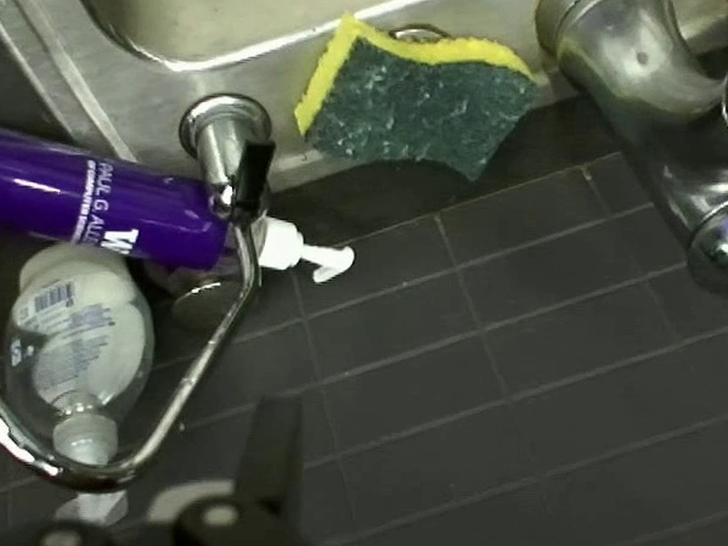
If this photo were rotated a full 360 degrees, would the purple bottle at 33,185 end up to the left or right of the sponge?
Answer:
Left.
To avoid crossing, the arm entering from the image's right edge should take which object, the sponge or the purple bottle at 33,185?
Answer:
The sponge.
